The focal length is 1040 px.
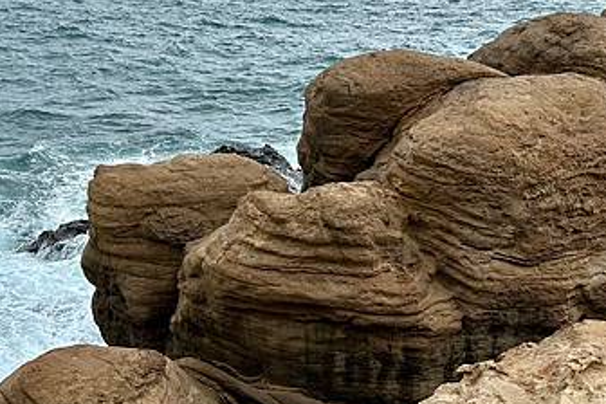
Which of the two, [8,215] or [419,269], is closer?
[419,269]

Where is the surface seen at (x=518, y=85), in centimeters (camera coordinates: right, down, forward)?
(213, -115, 1019)

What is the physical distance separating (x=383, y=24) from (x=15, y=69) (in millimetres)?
20940

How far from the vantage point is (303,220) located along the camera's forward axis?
31.5 ft

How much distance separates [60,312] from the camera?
1636cm

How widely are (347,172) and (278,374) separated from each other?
2.85m

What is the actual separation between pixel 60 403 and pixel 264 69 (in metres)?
32.7

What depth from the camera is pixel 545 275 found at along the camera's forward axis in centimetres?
970

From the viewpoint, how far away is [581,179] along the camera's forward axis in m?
9.80

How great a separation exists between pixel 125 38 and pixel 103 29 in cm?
427

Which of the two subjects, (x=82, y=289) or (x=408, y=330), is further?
(x=82, y=289)

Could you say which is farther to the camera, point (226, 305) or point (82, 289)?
point (82, 289)

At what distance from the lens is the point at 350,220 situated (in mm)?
9543

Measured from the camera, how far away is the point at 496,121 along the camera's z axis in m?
9.68

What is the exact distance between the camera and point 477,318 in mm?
9753

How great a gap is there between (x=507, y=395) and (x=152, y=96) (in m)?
29.6

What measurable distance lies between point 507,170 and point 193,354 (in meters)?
3.75

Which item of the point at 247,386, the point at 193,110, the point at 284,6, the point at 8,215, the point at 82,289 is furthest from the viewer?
the point at 284,6

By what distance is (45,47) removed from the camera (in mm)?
46697

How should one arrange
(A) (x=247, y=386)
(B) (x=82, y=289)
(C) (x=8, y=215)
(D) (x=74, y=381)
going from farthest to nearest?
(C) (x=8, y=215)
(B) (x=82, y=289)
(A) (x=247, y=386)
(D) (x=74, y=381)

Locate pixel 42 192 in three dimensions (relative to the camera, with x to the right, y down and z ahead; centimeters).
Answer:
(-589, -23, 2347)

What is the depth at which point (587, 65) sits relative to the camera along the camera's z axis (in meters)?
11.0

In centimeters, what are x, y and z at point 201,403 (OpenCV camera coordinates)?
(-90, 178, 924)
